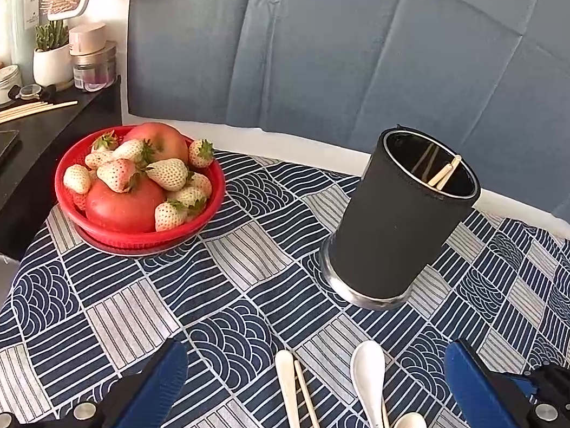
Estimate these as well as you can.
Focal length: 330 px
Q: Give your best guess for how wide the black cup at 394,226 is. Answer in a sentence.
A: That'd be about 3.8 inches.
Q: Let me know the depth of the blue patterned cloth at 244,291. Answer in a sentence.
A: It's roughly 12.8 inches from the lens.
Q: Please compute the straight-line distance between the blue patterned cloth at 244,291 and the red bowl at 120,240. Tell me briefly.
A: 5.2 inches
